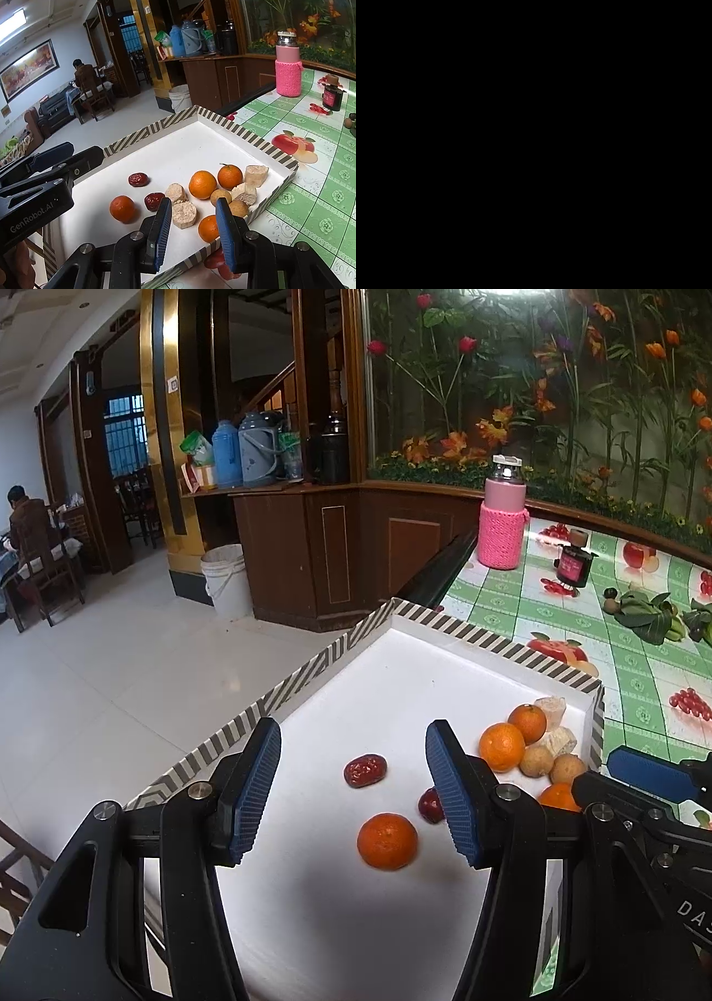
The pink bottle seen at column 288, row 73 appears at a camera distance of 36 centimetres.
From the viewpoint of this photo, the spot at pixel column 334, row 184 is 16 centimetres away.
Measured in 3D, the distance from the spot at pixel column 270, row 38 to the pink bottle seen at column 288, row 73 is 102 centimetres.
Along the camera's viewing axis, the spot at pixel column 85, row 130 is 279 centimetres out.
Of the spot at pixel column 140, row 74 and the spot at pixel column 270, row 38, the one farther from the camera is the spot at pixel column 140, row 74.
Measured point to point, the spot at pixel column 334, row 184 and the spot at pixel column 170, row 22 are 226 centimetres apart.
